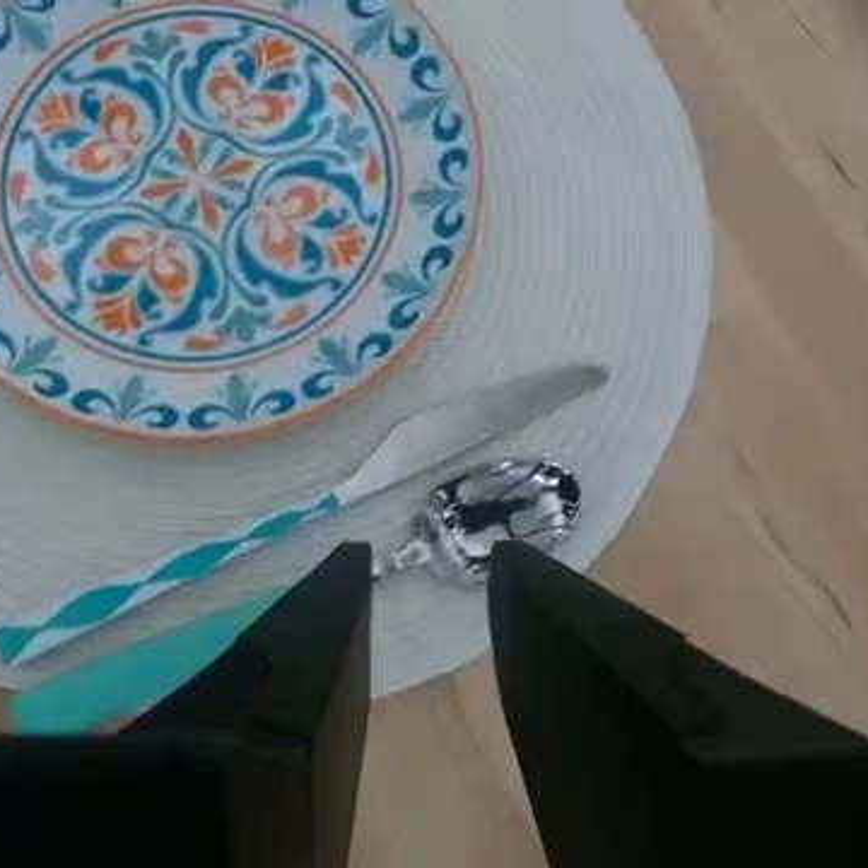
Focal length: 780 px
Query: For alignment with the small patterned plate near (194, 194), what lateral step should the arm take?
Result: left: 7.0 cm
Query: How far does the arm still need to advance before the fingertips are even with the striped-handled knife near (305, 512)?
Result: approx. 14.3 cm
Query: Forward gap along the gripper's pointing direction between gripper tips and the spoon near (505, 512)?
Result: approx. 15.0 cm
Query: Along the gripper's pointing direction, how far is the fingertip plane from the small patterned plate near (194, 194)?
Result: approx. 20.7 cm
Query: Would the gripper have to move left or right to meet the spoon near (505, 512)?
Result: right
Query: If the gripper were to line up with the striped-handled knife near (305, 512), would it shift left or right?
Result: left
